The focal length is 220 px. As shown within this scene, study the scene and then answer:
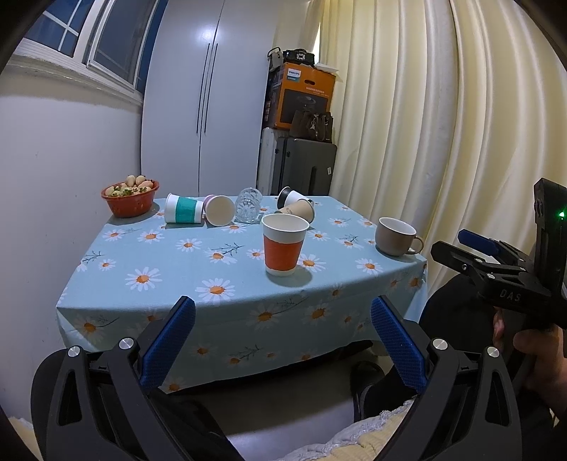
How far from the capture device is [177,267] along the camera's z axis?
0.351m

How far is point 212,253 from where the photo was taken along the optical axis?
0.411 metres

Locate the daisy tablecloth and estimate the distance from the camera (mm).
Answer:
[170, 262], 359 mm

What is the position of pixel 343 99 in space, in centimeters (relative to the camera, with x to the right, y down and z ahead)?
(43.6, -102.6, 135.5)

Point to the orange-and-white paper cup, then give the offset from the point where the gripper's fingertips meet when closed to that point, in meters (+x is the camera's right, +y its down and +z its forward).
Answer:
(284,245), offset (0.001, -0.022, 0.209)

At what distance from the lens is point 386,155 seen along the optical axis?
108.4 centimetres

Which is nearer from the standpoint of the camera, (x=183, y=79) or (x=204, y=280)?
(x=204, y=280)

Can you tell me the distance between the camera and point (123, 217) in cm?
48.9

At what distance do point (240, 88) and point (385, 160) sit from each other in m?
1.257

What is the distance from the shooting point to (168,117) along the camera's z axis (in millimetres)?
1351

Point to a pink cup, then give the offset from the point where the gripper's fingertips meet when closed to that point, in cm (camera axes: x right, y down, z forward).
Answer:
(220, 210), offset (-15.4, -9.9, 37.6)

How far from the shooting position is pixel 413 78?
2.562 ft

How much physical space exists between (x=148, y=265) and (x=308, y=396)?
0.561 m

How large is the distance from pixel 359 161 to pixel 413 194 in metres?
0.465

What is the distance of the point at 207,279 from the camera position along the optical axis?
0.338 metres

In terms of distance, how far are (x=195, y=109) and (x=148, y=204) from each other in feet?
4.307

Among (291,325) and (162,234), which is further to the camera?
(162,234)

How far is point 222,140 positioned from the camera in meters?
1.614

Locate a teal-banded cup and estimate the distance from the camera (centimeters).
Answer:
(181, 208), 47.4 centimeters

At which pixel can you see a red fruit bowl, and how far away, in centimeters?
(129, 199), 45.3 centimeters

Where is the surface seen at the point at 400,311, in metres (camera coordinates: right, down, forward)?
(0.310, 0.200, 0.505)

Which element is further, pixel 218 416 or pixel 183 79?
pixel 183 79

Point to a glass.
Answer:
(248,206)
